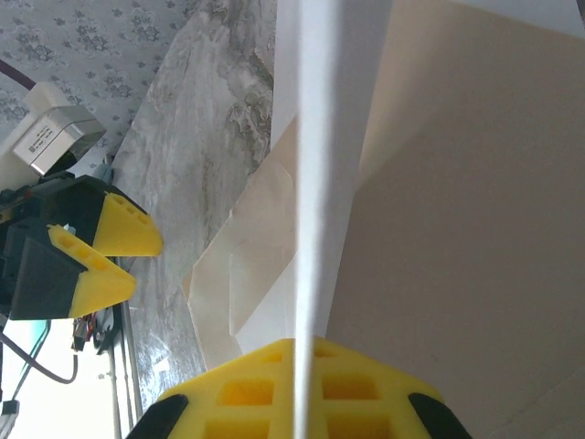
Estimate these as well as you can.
The z-distance from the camera to point <272, 22> is thirty-six centimetres.
Between point <260, 305> and point <466, 316>, the one that comes first in depth is point <466, 316>.
The vector from point <272, 22> to point <232, 329> has a length of thirty centimetres.
Along the optical axis, point <232, 329> lies beyond point <373, 165> by six centimetres.
The distance separating point <260, 305> and point <296, 142> is roughly thirteen centimetres.
